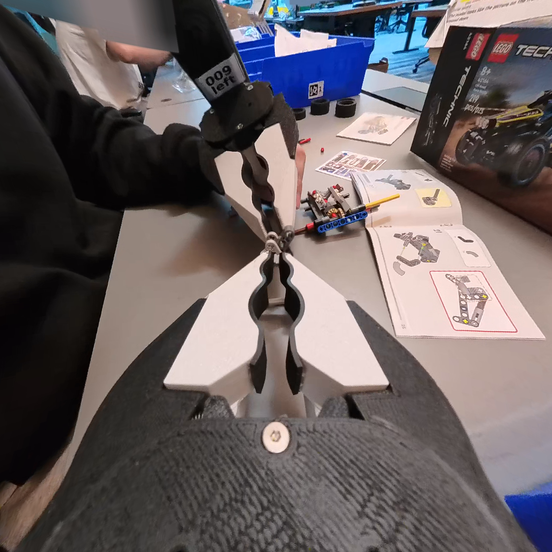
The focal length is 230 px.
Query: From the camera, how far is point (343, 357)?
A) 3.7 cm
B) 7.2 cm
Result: B) 7.2 cm
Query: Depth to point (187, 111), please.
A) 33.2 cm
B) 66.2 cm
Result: B) 66.2 cm
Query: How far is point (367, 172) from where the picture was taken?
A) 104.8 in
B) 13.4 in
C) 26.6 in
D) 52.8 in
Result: B) 13.4 in
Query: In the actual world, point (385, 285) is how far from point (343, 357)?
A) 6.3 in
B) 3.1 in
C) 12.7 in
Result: A) 6.3 in
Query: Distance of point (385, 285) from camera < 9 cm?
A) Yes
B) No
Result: B) No
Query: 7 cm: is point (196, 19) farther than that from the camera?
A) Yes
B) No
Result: A) Yes
